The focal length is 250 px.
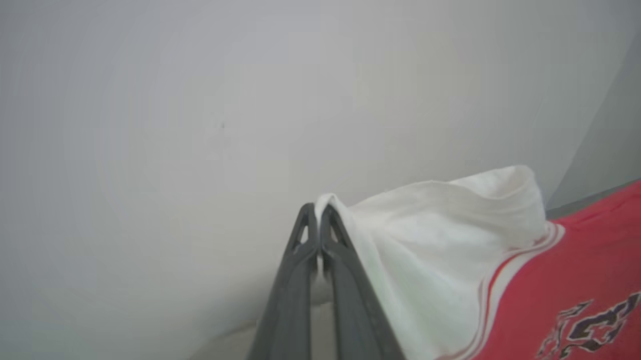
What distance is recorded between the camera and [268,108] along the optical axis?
12.94 inches

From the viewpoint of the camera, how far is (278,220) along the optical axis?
1.453ft

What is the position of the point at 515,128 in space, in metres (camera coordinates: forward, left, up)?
(0.404, -0.330, 0.078)

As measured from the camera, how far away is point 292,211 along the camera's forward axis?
17.24 inches

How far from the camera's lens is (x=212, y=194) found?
38.7 cm

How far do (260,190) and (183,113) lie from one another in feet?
0.524

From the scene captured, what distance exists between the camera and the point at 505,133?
1.334ft

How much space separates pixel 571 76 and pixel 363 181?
0.364 metres

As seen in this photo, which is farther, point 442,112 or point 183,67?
point 442,112

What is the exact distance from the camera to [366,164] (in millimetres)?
405

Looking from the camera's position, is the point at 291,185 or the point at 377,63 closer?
the point at 377,63

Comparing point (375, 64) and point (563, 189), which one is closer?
point (375, 64)

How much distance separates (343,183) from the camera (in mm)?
421

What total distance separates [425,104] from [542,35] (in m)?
0.180

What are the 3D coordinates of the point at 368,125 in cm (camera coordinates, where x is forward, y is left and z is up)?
(36.4, -7.3, 7.2)

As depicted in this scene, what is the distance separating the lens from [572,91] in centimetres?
37.4

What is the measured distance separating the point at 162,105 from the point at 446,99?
39.2 centimetres

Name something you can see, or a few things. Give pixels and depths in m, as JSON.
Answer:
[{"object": "pale wall", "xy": [200, 99], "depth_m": 0.311}]
